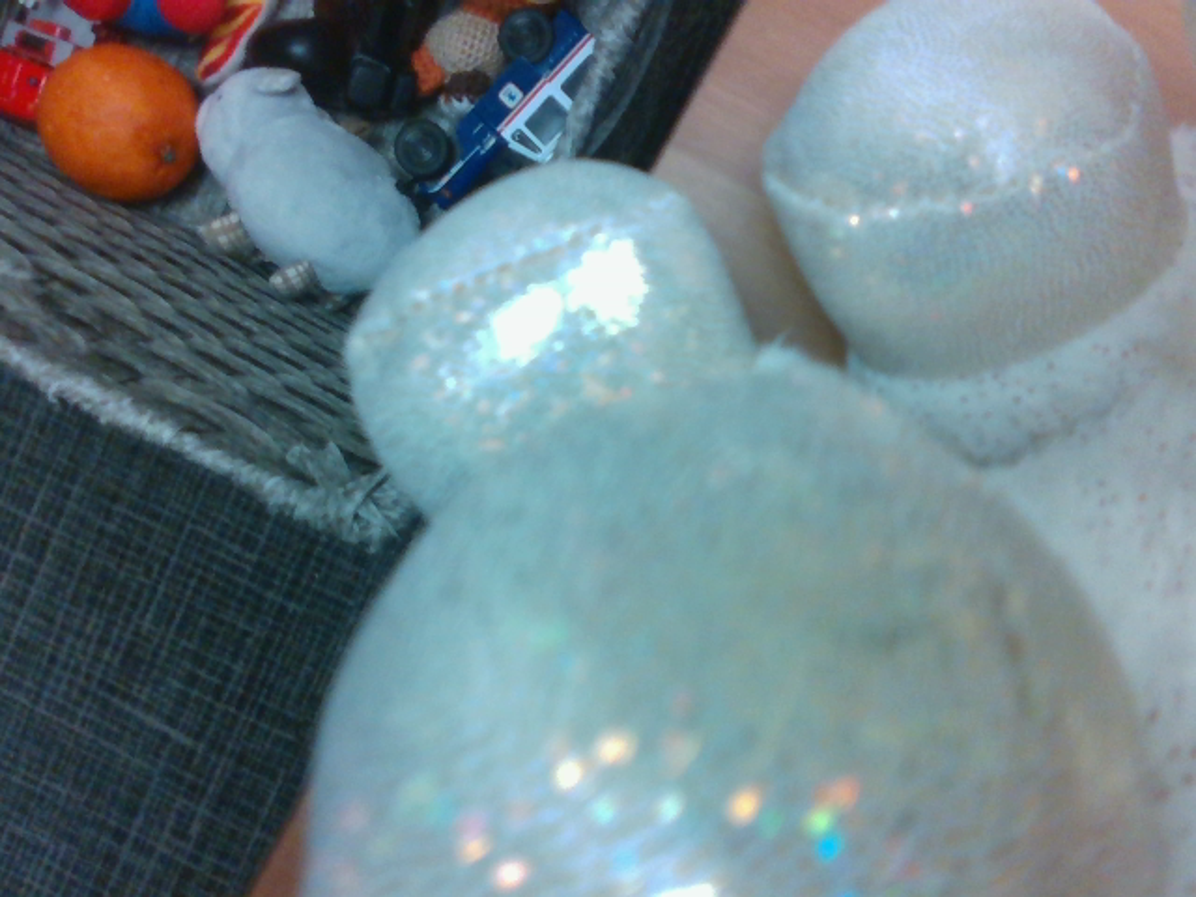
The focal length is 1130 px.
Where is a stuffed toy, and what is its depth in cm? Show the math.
Pixel: (318, 200)
Edge pixels: (231, 251), (347, 132)
Apparent size = √((347 − 231)² + (251 − 132)²) = 166 px
Actual size ≈ 8.5 cm
Depth = focal length × actual size ÷ apparent size = 1130 × 8.5 ÷ 166 = 57.9 cm
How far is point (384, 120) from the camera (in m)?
0.613
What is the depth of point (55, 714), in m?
0.670
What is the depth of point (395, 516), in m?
0.286
